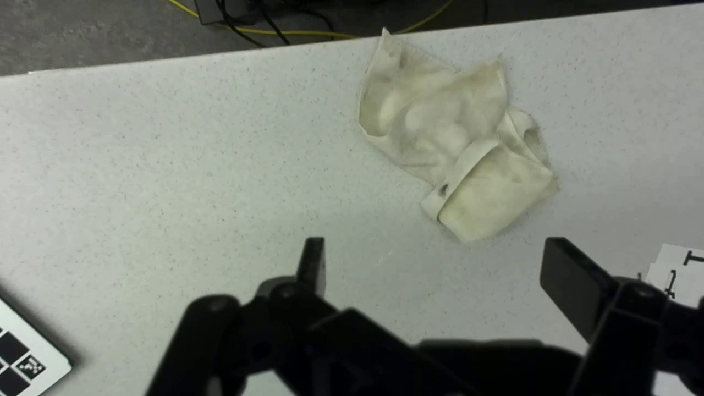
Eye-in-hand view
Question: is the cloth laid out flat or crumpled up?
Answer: it's crumpled up, with some folds in it.

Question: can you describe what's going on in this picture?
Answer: a black gripper with its jaws apart is over a pale speckled surface, with a cream-coloured cloth lying near the far edge. there's part of a black and white patterned board at the lower left and some white paper with black markings at the right. past the edge of the surface you can see a dark grey floor with black and yellow cables.

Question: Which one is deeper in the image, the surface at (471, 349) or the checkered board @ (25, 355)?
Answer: checkered board @ (25, 355)

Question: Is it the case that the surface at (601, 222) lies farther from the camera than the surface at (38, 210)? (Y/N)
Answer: Y

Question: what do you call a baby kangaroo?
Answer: a baby kangaroo is called a joey.

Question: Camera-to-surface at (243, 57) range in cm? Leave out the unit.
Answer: 41.2

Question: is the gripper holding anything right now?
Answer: no, nothing

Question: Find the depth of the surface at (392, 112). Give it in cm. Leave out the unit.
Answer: 43.4

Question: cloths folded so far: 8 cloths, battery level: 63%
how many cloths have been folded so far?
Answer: 8 cloths have been folded so far.

